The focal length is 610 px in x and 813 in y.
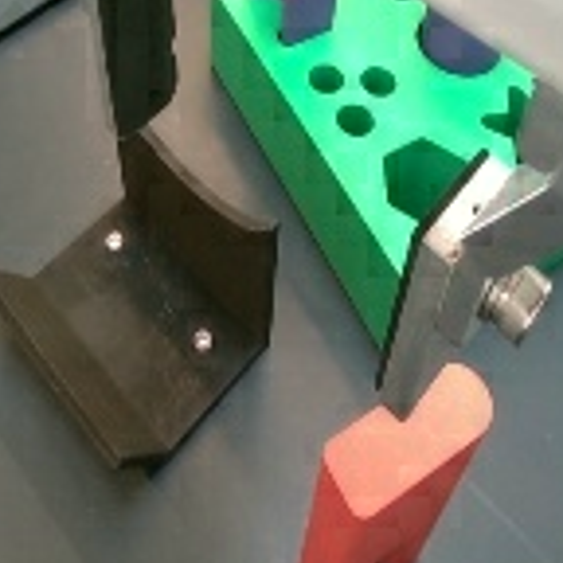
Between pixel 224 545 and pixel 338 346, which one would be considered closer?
pixel 224 545

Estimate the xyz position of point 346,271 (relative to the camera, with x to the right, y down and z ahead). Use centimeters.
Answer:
(3.7, -0.4, 35.8)

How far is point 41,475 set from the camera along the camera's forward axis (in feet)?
0.970

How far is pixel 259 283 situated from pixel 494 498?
5.66 inches

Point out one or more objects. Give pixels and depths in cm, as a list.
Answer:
- board (389, 134): 35.8 cm
- fixture (134, 330): 33.3 cm

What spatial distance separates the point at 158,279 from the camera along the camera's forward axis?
1.152 feet

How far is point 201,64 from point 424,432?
31.3 cm

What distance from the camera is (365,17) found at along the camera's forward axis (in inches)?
16.23

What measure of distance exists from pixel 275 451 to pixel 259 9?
0.724 feet

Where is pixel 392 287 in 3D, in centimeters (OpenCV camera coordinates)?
(5.6, 0.3, 31.8)

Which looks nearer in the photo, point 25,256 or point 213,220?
point 213,220

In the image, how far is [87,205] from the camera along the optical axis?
38.5cm

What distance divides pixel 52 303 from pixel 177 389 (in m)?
0.084

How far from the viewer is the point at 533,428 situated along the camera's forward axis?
0.333 m

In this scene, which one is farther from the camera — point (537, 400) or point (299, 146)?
point (299, 146)

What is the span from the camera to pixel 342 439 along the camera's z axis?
0.207m

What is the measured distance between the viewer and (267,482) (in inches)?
12.00

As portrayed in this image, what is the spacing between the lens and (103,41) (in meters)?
0.149
